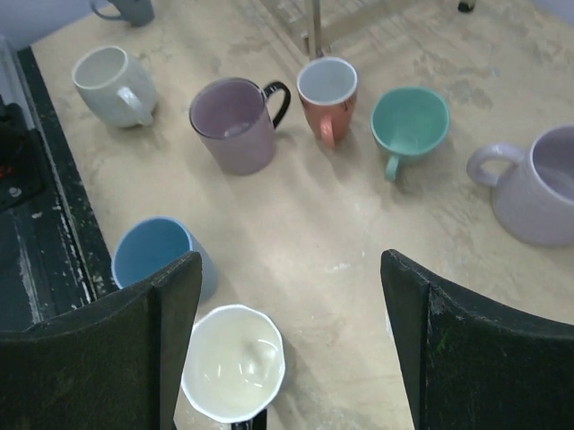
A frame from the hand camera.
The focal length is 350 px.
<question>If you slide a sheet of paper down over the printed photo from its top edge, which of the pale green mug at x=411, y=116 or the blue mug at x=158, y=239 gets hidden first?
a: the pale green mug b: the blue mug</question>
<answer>a</answer>
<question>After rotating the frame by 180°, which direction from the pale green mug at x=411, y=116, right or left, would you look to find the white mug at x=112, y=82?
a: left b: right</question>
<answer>b</answer>
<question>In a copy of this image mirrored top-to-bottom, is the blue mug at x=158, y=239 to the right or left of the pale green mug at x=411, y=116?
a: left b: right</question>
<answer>a</answer>
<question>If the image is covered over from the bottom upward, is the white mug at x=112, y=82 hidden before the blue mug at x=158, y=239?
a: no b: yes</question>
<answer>a</answer>
